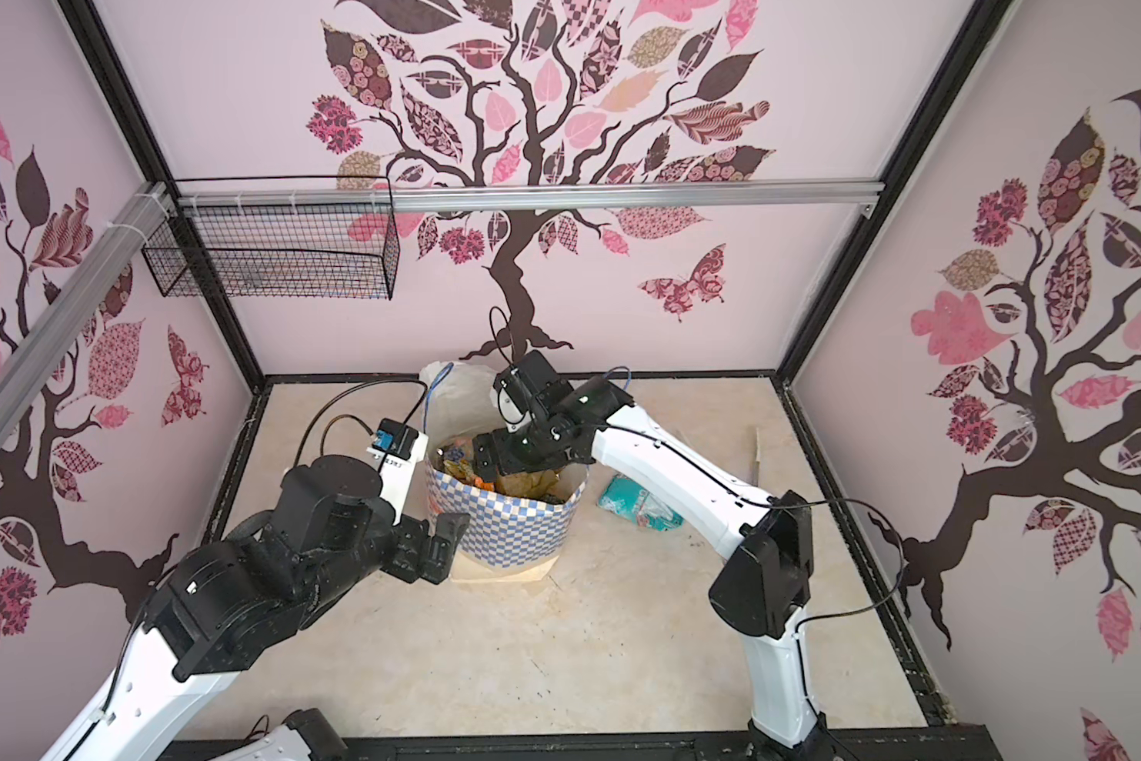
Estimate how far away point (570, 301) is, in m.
1.154
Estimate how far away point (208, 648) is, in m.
0.367
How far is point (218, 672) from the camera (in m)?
0.388
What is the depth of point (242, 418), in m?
1.237
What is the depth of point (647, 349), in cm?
124.0
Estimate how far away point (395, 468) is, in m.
0.525
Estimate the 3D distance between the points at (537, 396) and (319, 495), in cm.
32.5
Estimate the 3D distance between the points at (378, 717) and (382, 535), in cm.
44.8
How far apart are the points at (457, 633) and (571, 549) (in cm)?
24.0
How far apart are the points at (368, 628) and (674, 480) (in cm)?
58.3
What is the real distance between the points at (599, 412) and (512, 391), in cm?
12.9
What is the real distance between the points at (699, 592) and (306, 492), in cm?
74.6
